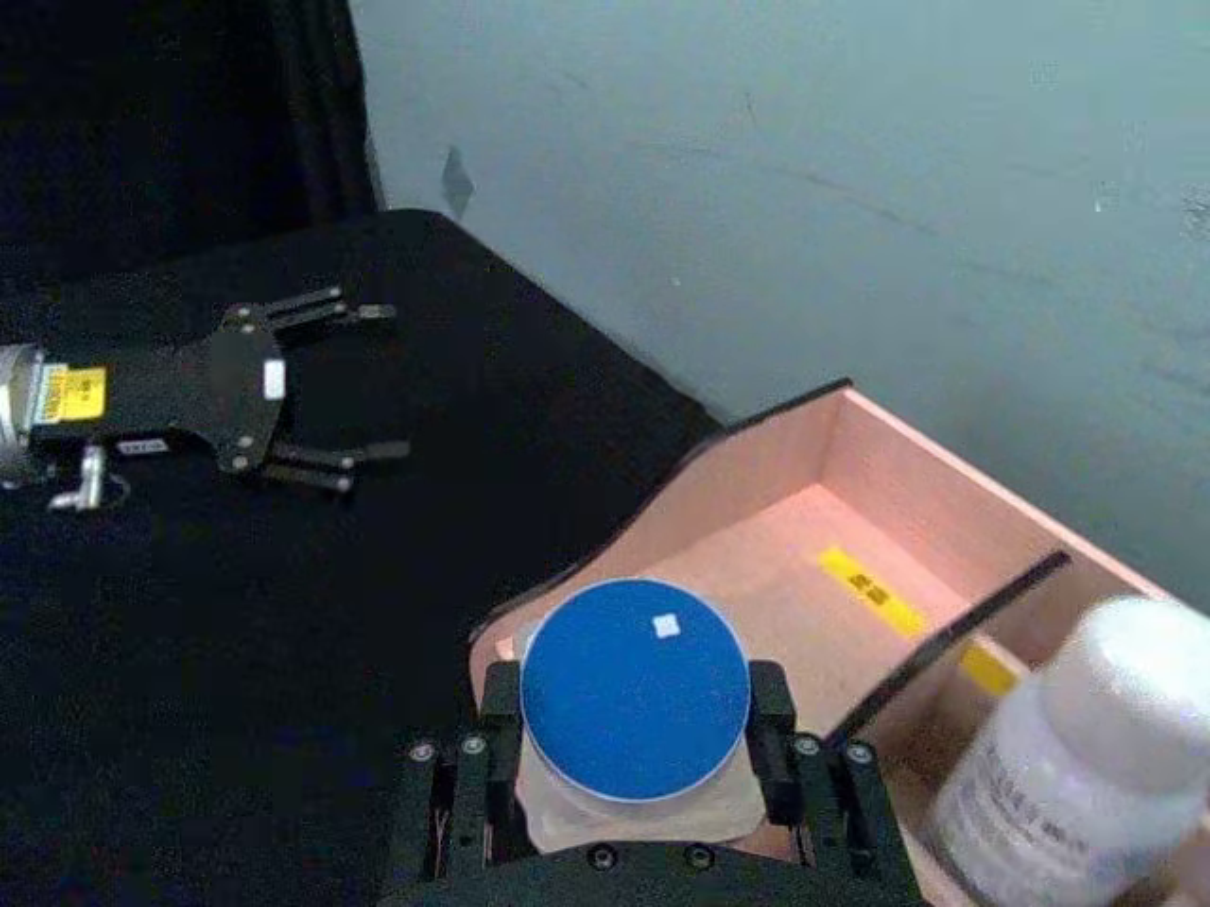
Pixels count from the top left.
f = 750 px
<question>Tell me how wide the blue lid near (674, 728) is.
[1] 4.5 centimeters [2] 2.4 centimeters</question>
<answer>[1]</answer>
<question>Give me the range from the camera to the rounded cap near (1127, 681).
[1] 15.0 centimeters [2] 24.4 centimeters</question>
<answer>[1]</answer>
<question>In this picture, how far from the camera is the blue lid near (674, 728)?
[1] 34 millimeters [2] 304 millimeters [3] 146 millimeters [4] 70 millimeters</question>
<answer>[3]</answer>
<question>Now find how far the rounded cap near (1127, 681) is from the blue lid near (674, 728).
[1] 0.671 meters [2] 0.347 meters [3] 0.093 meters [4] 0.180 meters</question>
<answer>[3]</answer>
